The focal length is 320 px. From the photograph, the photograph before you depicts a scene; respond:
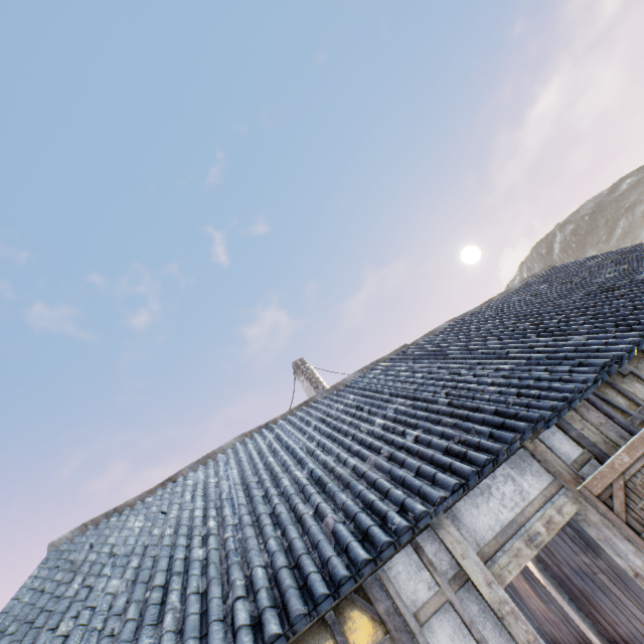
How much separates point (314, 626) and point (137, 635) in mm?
1463

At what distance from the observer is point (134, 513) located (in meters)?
5.26

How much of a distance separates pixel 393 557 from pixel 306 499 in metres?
1.03

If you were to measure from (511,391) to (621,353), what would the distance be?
1197 millimetres

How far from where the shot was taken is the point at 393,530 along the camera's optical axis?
8.21ft

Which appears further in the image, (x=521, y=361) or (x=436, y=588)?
(x=521, y=361)

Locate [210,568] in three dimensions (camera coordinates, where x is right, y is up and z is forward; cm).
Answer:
(-103, -227, 297)

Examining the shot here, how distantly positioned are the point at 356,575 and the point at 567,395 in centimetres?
262

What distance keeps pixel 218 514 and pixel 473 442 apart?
10.3 ft

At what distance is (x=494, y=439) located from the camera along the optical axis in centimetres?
305

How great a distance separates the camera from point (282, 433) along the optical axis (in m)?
5.89

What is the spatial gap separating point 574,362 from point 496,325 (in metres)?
3.03

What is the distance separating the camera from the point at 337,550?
257 centimetres

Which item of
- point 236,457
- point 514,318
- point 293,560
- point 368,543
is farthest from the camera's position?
point 514,318

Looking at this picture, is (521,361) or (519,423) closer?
(519,423)

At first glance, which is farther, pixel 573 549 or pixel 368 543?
pixel 573 549

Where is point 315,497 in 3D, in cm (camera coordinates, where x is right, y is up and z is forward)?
(-7, -181, 333)

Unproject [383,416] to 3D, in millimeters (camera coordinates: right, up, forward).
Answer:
(894, -1359, 4652)

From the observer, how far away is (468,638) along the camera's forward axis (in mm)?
2508

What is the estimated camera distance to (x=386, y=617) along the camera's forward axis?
2570 mm

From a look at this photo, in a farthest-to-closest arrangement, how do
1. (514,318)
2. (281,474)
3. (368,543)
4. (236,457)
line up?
(514,318), (236,457), (281,474), (368,543)

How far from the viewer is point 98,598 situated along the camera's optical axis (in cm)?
341

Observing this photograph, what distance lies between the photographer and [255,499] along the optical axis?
383 cm
